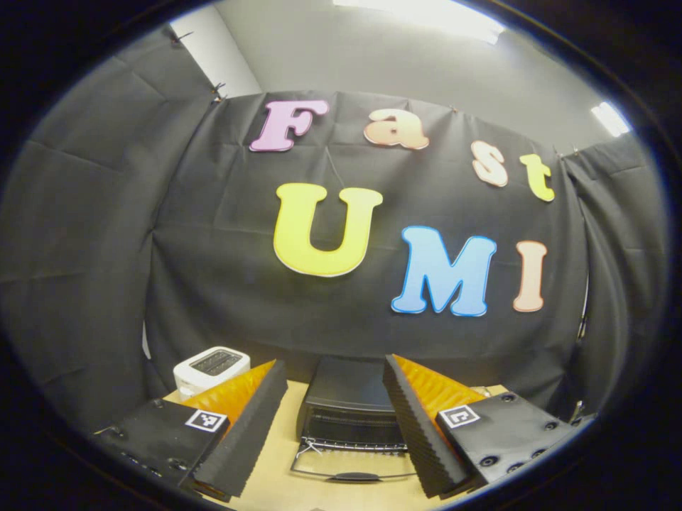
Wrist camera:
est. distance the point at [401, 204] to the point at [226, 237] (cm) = 61.2
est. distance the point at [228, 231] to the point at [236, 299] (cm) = 27.0
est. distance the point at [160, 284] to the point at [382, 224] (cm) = 86.2
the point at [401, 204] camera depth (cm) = 73.2
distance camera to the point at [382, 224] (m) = 0.725
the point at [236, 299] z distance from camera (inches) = 27.4
